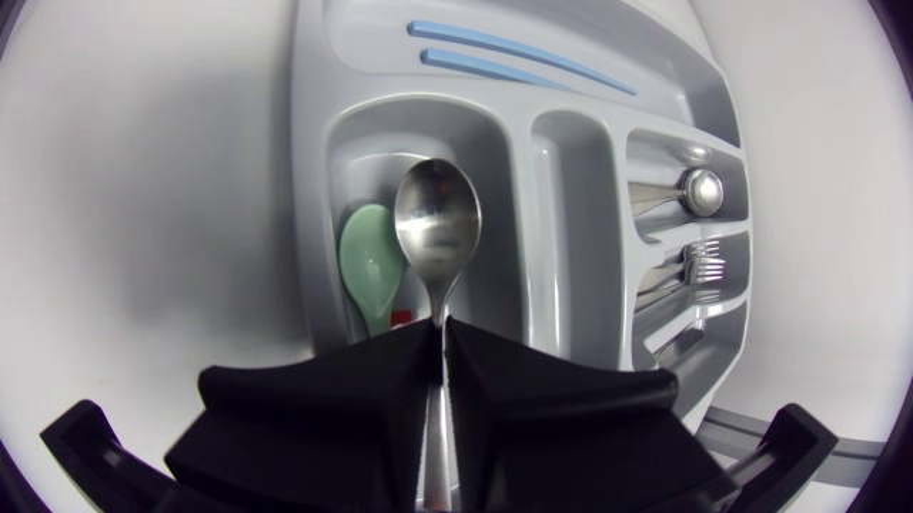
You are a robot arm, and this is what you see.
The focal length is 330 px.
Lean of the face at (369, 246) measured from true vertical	80°
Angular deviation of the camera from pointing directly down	26°
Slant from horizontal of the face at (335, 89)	7°
